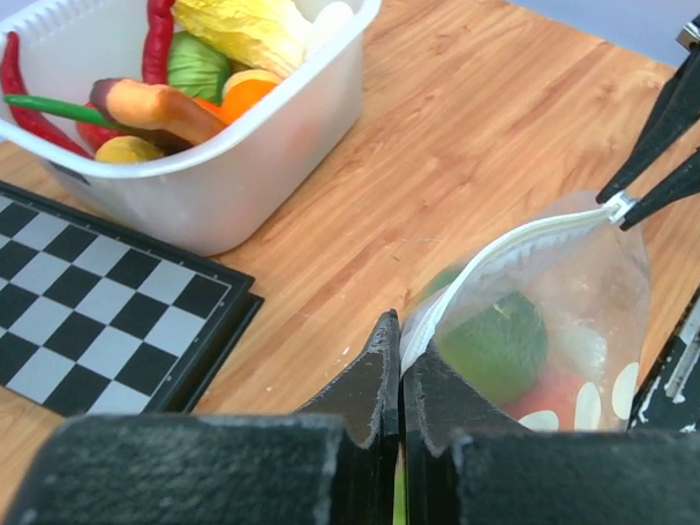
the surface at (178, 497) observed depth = 3.2 centimeters
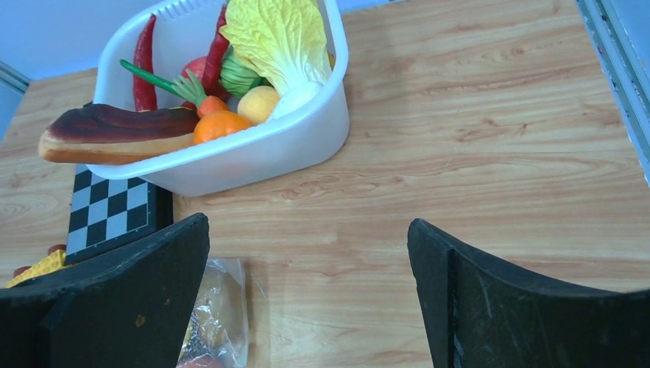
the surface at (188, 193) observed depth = 47.5 centimeters
